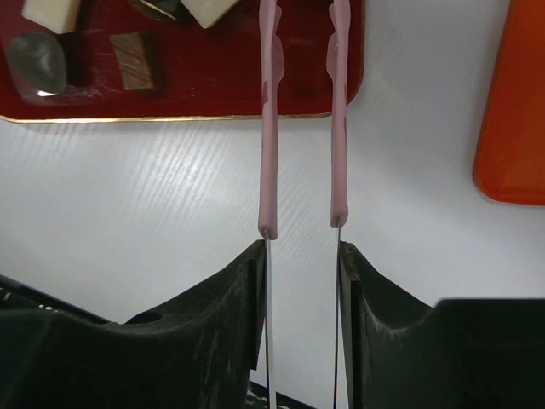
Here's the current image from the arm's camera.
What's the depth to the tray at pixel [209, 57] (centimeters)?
about 23.2 centimeters
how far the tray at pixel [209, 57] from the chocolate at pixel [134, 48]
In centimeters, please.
about 4.3 centimeters
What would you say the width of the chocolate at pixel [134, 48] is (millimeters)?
about 23 millimeters
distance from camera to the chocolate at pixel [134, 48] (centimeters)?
about 21.5 centimeters
